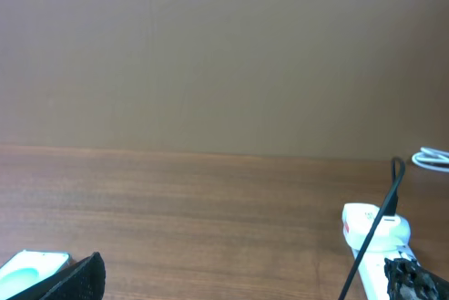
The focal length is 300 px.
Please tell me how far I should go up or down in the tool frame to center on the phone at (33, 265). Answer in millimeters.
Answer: 175 millimeters down.
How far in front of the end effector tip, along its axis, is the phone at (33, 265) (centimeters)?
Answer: Around 18.2 centimeters.
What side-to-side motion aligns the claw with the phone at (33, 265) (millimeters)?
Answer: 246 millimeters left.
